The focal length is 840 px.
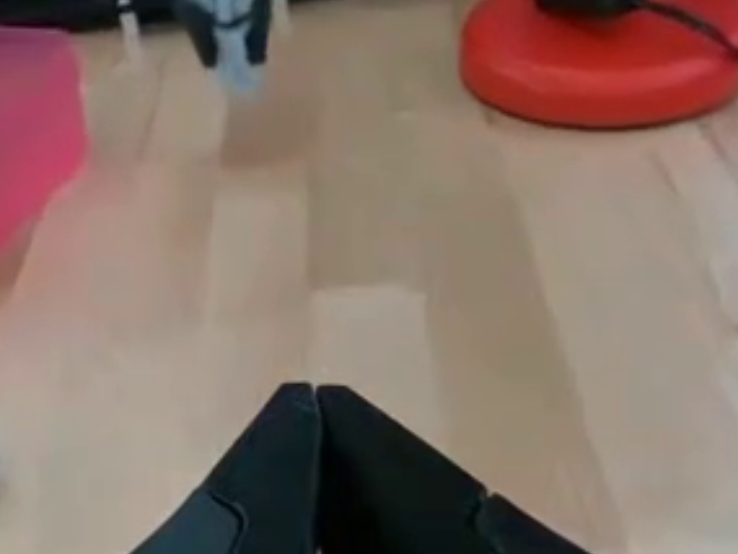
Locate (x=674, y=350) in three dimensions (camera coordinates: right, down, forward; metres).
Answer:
(0.108, 0.027, 0.327)

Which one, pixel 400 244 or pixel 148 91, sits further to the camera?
pixel 148 91

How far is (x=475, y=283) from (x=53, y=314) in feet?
0.605

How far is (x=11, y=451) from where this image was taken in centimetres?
30.1

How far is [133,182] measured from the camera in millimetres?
437

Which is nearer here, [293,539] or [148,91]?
[293,539]

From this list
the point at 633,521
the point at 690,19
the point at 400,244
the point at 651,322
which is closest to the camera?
the point at 633,521

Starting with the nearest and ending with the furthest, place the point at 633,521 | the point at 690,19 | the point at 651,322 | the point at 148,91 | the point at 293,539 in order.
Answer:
1. the point at 293,539
2. the point at 633,521
3. the point at 651,322
4. the point at 690,19
5. the point at 148,91

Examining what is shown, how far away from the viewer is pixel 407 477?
0.259 feet

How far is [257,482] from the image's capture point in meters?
0.075

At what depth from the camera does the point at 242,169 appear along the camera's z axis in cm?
43.8

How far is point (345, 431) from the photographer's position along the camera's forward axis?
3.57 inches

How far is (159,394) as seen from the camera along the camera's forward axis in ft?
1.051

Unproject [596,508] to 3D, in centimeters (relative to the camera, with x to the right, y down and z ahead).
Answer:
(6.9, 7.2, 27.7)

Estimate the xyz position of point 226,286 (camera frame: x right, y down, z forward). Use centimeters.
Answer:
(-6.4, 0.4, 36.8)

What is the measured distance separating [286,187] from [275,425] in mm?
339

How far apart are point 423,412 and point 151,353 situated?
0.371 feet

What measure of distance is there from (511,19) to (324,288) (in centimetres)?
21.3

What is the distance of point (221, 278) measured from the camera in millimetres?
372

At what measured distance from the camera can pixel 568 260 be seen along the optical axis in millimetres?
368

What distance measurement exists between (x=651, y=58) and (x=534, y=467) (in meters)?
0.238

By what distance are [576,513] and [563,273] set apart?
4.56 inches
